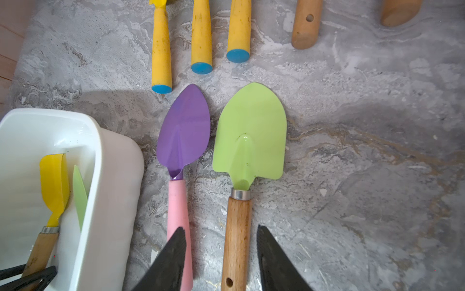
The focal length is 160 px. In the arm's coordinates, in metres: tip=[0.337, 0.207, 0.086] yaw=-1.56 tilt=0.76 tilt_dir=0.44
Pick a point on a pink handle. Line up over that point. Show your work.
Pink handle: at (178, 216)
Going straight down, the gripper lands at: (245, 218)
Offset right in the picture ≈ -0.066 m
Offset up in the picture ≈ -0.002 m
Picture right, in the arm's axes = (cos(yaw), sin(yaw)) = (cos(-1.56), sin(-1.56)) = (0.011, -1.000)
Picture up, in the arm's axes = (-sin(yaw), cos(yaw)) = (1.000, 0.011)
Move = offset right × picture right + offset up × picture up = -0.066 × (0.011, -1.000) + (-0.002) × (1.000, 0.011) = (-0.003, 0.066) m
Goal = tip + move = (0.337, 0.207) + (-0.003, 0.066) = (0.334, 0.273) m
Distance to move = √((-0.003)² + 0.066²) = 0.066 m
Already lined up (within 0.02 m)? 0.066 ≥ 0.02, so no
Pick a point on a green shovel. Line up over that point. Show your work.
Green shovel: at (249, 149)
Going straight down, the gripper lands at: (245, 218)
Offset right in the picture ≈ 0.004 m
Offset up in the picture ≈ 0.058 m
Picture right, in the arm's axes = (cos(yaw), sin(yaw)) = (cos(-1.56), sin(-1.56)) = (0.011, -1.000)
Picture up, in the arm's axes = (-sin(yaw), cos(yaw)) = (1.000, 0.011)
Move = offset right × picture right + offset up × picture up = 0.004 × (0.011, -1.000) + 0.058 × (1.000, 0.011) = (0.058, -0.003) m
Goal = tip + move = (0.337, 0.207) + (0.058, -0.003) = (0.395, 0.204) m
Distance to move = √(0.058² + (-0.003)²) = 0.058 m
Already lined up (within 0.02 m)? 0.058 ≥ 0.02, so no
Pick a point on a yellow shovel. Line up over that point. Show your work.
Yellow shovel: at (54, 170)
Going straight down, the gripper lands at: (245, 218)
Offset right in the picture ≈ -0.295 m
Offset up in the picture ≈ 0.043 m
Picture right, in the arm's axes = (cos(yaw), sin(yaw)) = (cos(-1.56), sin(-1.56)) = (0.011, -1.000)
Picture up, in the arm's axes = (-sin(yaw), cos(yaw)) = (1.000, 0.011)
Move = offset right × picture right + offset up × picture up = -0.295 × (0.011, -1.000) + 0.043 × (1.000, 0.011) = (0.040, 0.295) m
Goal = tip + move = (0.337, 0.207) + (0.040, 0.295) = (0.377, 0.502) m
Distance to move = √(0.040² + 0.295²) = 0.298 m
Already lined up (within 0.02 m)? 0.298 ≥ 0.02, so no
